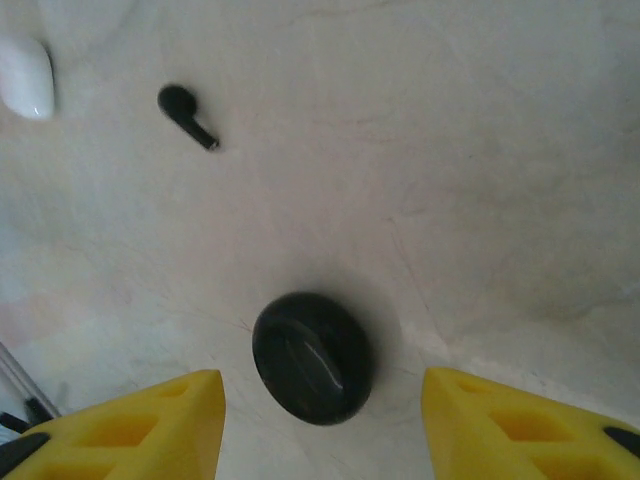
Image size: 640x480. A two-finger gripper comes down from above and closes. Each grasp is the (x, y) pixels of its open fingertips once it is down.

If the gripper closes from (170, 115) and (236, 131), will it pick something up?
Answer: No

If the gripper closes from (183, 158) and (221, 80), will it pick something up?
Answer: Yes

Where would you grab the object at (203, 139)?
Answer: [[184, 147], [211, 78]]

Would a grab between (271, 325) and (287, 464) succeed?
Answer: No

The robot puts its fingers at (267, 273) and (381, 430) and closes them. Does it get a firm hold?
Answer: Yes

